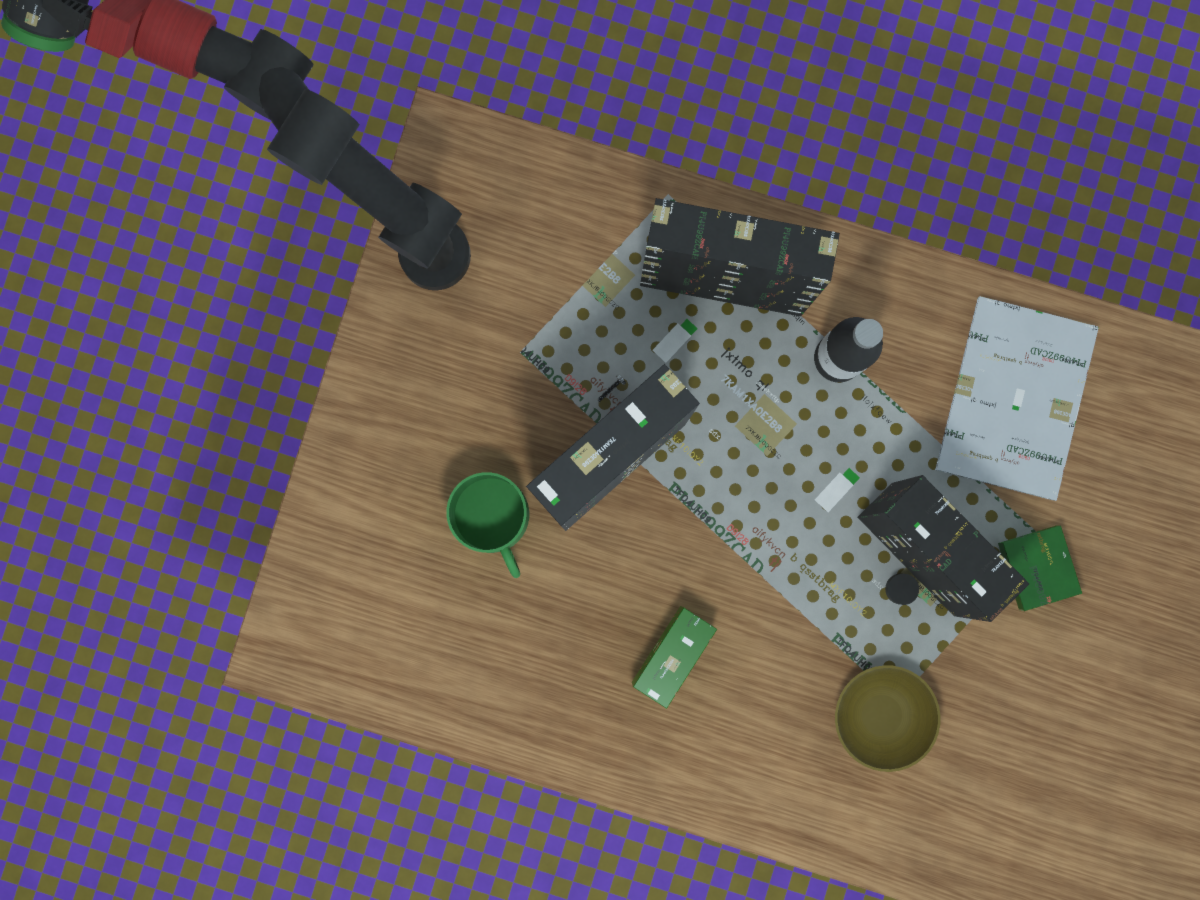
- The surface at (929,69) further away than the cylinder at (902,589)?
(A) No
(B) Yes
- B
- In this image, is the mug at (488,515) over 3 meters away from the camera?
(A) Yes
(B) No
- B
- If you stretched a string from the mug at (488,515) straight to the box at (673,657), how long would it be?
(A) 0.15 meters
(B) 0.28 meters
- B
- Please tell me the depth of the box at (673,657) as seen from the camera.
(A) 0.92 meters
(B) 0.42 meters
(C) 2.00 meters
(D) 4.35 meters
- C
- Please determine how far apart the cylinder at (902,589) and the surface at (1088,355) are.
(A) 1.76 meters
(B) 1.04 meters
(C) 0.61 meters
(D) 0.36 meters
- D
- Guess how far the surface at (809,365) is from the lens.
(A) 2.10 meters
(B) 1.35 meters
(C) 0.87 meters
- A
